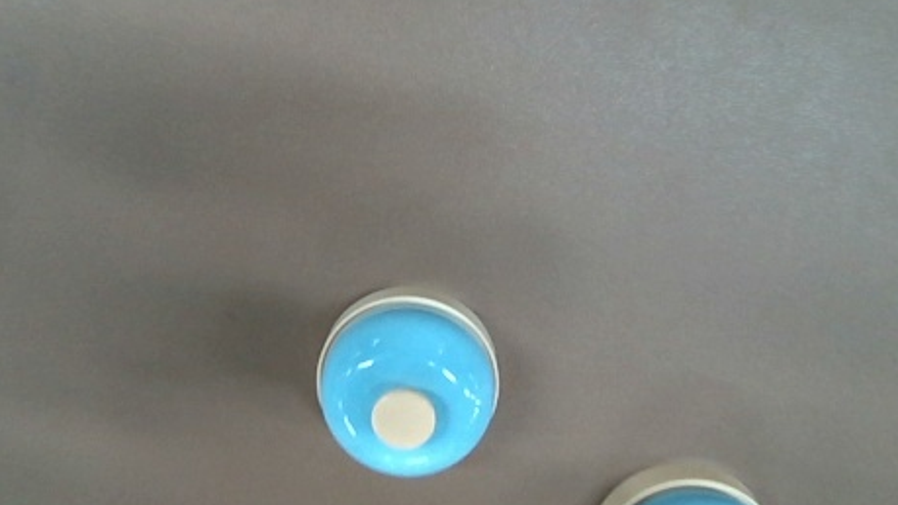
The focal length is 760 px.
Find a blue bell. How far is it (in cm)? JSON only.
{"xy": [407, 384], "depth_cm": 23.5}
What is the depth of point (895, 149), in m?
0.240
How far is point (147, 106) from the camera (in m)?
0.260
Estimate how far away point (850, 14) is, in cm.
23.2
